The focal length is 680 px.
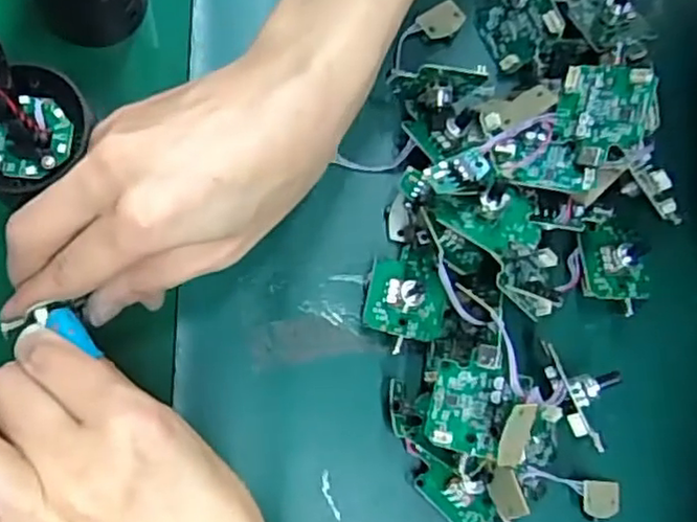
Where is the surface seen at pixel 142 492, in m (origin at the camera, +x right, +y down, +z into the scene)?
(-0.061, 0.068, 0.191)

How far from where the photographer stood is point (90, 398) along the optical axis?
0.198m

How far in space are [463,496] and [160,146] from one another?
0.193 metres

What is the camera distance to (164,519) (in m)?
0.196

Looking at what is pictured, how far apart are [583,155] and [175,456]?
0.220 metres

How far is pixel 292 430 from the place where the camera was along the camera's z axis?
30.9 centimetres

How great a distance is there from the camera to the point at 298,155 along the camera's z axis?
237 millimetres

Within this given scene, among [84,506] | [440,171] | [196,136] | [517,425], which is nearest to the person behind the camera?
[84,506]

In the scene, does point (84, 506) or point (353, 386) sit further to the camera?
point (353, 386)

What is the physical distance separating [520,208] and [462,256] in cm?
3.3

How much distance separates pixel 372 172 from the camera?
341mm

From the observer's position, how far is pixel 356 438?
1.032 feet

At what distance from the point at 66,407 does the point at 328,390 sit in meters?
0.142

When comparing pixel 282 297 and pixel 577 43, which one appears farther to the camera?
pixel 577 43

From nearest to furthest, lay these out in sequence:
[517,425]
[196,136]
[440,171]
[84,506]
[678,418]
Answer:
1. [84,506]
2. [196,136]
3. [517,425]
4. [440,171]
5. [678,418]

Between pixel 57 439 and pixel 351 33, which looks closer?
pixel 57 439

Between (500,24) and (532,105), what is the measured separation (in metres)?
0.055

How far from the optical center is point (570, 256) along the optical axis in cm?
33.9

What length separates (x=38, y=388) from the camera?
20.1 cm

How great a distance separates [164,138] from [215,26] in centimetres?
14.7

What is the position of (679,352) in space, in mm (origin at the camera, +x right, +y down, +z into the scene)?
(159, 45, 352)

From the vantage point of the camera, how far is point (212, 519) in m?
0.208

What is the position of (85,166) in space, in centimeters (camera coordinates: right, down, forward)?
(-8.5, -3.0, 21.5)
